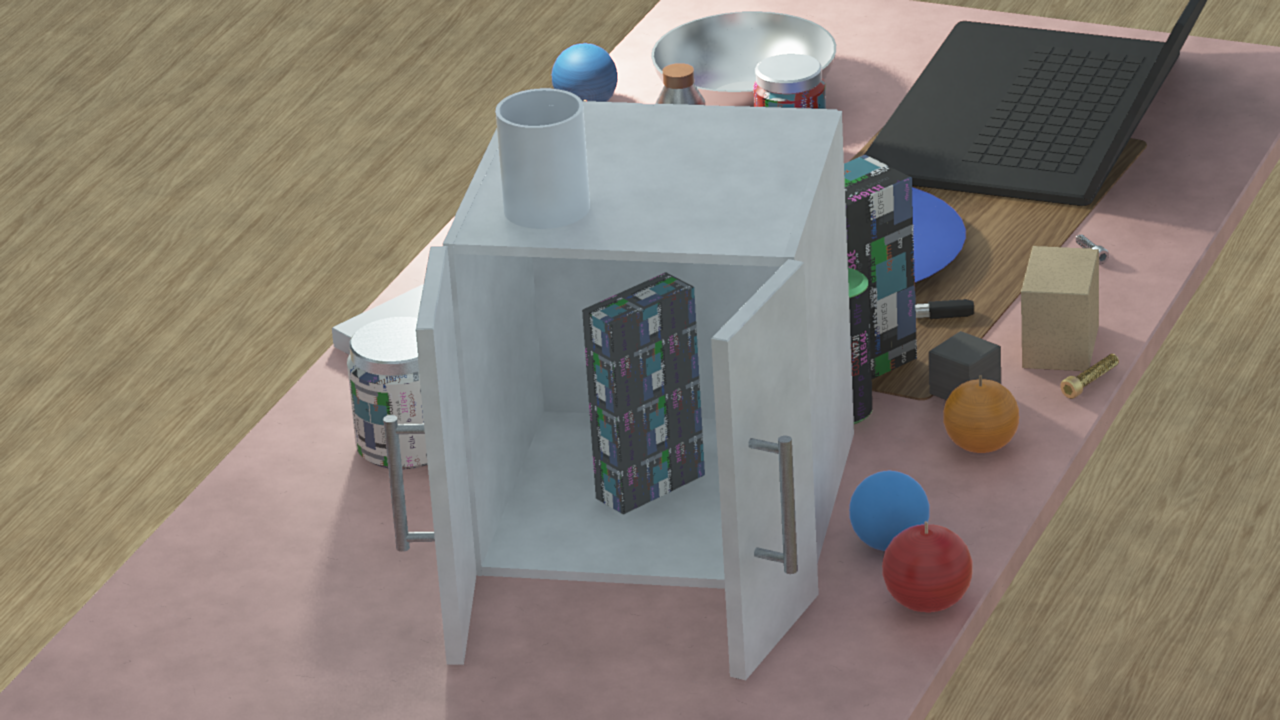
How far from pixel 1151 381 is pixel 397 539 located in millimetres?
2149

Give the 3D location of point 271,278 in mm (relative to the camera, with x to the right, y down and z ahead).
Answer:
(-493, -109, 5816)

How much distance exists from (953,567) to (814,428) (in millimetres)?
167

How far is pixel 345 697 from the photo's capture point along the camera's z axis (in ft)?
11.383

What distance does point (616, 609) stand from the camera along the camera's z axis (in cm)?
355.9

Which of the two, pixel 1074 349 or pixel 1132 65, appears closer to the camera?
pixel 1074 349

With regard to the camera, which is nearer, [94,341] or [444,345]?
[444,345]

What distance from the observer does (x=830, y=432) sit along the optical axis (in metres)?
3.644

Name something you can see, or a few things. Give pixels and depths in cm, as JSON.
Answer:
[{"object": "bolt", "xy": [1087, 376], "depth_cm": 382.0}]

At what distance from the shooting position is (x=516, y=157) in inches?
135.86

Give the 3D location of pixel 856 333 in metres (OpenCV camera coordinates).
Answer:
(0.187, -0.023, 3.749)

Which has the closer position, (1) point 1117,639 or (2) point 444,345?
(2) point 444,345

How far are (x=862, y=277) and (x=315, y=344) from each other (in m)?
2.000

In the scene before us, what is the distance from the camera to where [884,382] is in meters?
3.852

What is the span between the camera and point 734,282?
3.729m

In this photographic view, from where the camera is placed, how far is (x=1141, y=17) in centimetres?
636.6

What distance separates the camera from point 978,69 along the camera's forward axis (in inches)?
171.74

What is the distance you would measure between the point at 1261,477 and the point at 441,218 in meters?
1.284
